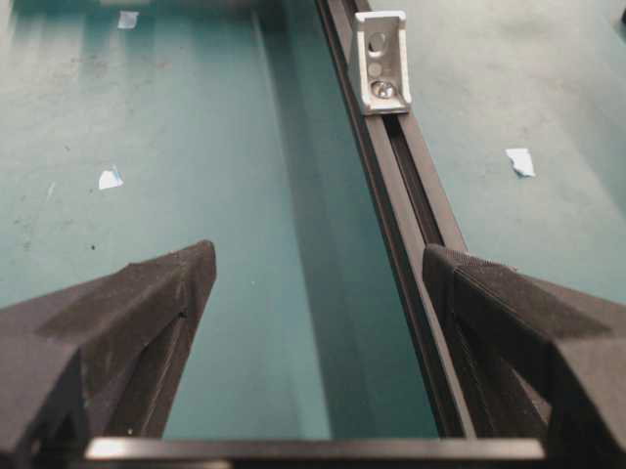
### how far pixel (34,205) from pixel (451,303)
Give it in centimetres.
17.4 centimetres

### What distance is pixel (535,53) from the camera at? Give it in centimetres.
33.6 centimetres

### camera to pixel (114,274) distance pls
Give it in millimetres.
128 millimetres

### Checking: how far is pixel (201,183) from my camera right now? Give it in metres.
0.257 metres

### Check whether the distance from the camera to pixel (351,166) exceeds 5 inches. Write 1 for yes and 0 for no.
1

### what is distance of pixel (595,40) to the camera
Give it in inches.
13.7 inches

